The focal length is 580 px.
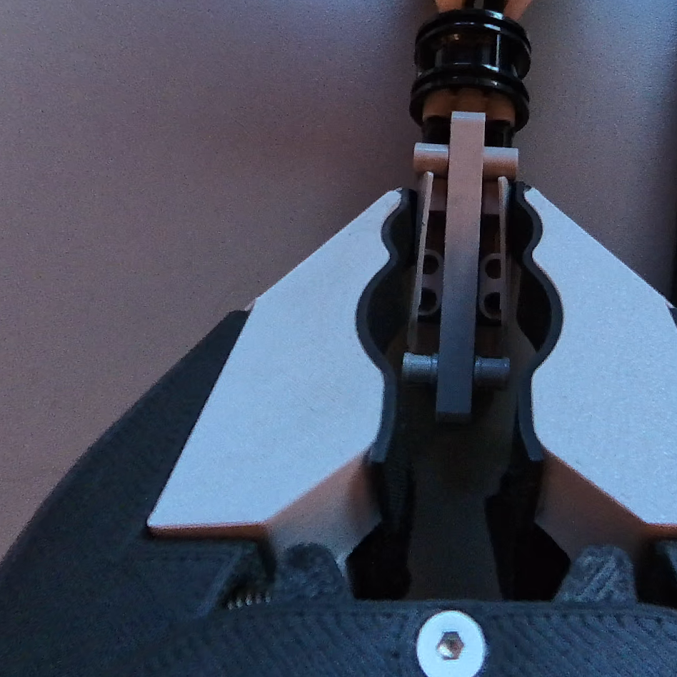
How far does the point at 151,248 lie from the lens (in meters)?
0.167

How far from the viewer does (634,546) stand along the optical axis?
62 mm

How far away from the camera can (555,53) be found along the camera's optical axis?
146 mm

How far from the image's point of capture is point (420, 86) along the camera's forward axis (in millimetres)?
128

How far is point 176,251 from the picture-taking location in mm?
166

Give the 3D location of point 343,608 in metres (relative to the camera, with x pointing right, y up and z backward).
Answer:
(0.002, -0.024, -0.059)

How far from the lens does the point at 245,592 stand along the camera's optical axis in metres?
0.070

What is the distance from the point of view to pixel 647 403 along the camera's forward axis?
0.238ft

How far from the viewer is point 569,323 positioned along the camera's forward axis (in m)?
0.086

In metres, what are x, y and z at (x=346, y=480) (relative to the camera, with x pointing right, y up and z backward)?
(0.002, -0.016, -0.074)

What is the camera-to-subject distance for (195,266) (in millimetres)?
164
